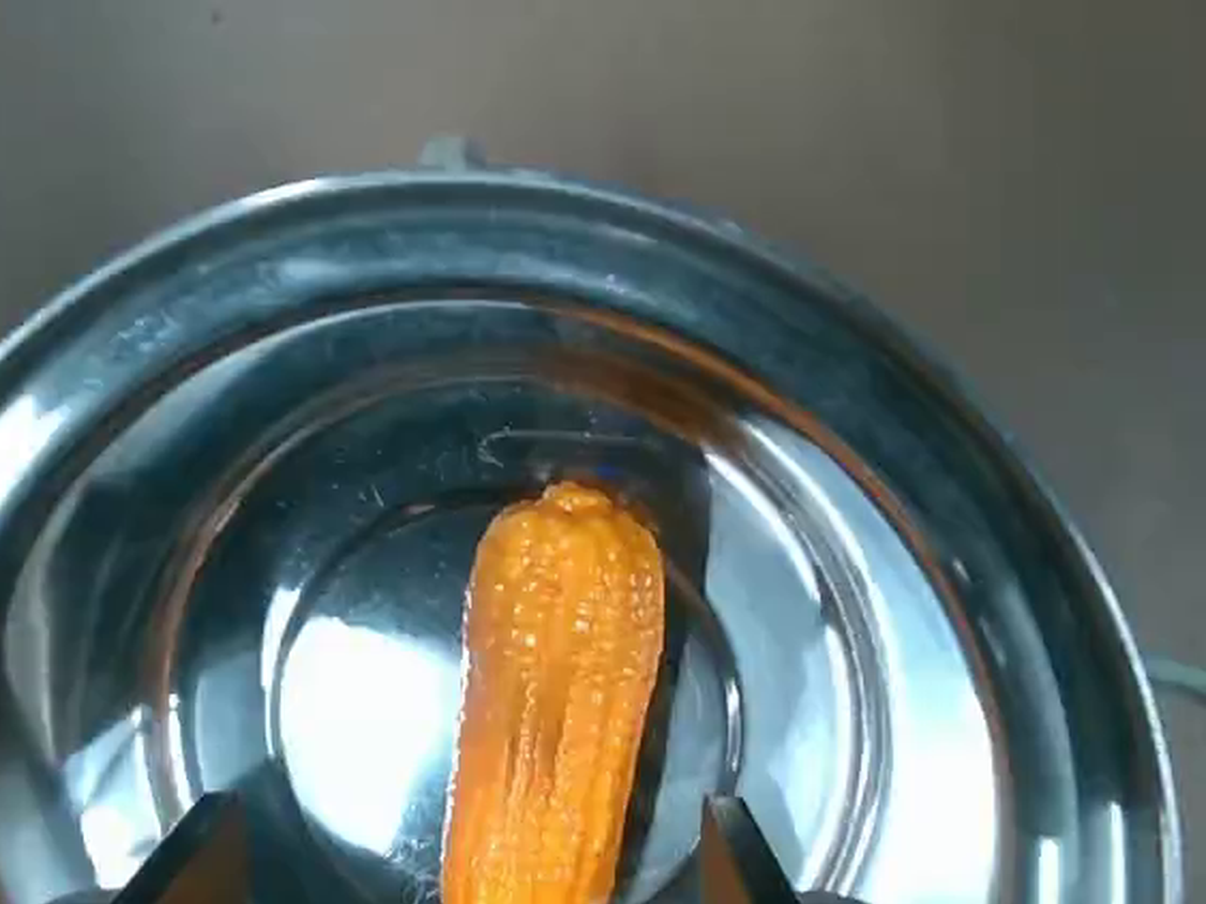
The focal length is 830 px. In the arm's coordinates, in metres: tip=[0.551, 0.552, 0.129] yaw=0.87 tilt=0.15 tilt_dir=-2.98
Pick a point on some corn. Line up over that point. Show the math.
Corn: at (551, 707)
Spot straight below the gripper: (501, 757)
Error right in the picture ~ 0.012 m
Error up in the picture ~ 0.012 m
Picture right, in the arm's axes = (cos(yaw), sin(yaw)) = (cos(0.87), sin(0.87)) = (0.645, 0.764)
Picture up, in the arm's axes = (-sin(yaw), cos(yaw)) = (-0.764, 0.645)
Move = error right * picture right + error up * picture up = 0.012 * (0.645, 0.764) + 0.012 * (-0.764, 0.645) = (-0.001, 0.017) m
Target = tip + move = (0.551, 0.552) + (-0.001, 0.017) = (0.550, 0.569) m
Distance to move = sqrt((-0.001)**2 + 0.017**2) = 0.017 m
Lined up to begin with (within 0.02 m)? 0.017 < 0.02, so yes
